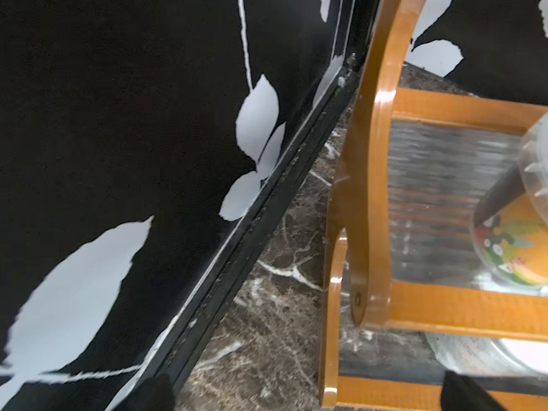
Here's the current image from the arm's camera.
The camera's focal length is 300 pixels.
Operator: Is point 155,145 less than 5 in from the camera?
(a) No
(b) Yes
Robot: (a) No
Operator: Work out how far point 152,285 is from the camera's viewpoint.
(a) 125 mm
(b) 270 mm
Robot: (b) 270 mm
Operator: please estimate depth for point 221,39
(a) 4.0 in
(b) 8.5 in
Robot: (b) 8.5 in
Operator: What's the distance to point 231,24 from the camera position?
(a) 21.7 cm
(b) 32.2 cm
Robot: (a) 21.7 cm
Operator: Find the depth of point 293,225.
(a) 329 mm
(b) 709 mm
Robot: (a) 329 mm
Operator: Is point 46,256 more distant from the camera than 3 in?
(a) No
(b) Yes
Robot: (b) Yes
